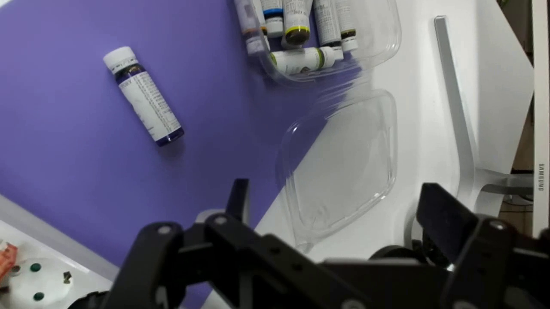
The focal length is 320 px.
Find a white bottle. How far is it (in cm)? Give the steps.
Pixel: (304, 60)
Opposite edges: (301, 49), (304, 73)
Size in the image = √((304 - 301)² + (73 - 49)²) = 24 px
Physical size ≈ 2.4 cm
Depth = focal length · physical size / size in the image = 320 · 2.4 / 24 = 32.0 cm
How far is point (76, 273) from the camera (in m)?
0.203
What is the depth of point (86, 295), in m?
0.204
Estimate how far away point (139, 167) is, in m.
0.254
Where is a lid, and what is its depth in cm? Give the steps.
Pixel: (337, 166)
Opposite edges: (335, 93), (339, 229)
Size in the image = √((339 - 335)² + (229 - 93)²) = 136 px
Physical size ≈ 16.0 cm
Depth = focal length · physical size / size in the image = 320 · 16.0 / 136 = 37.6 cm
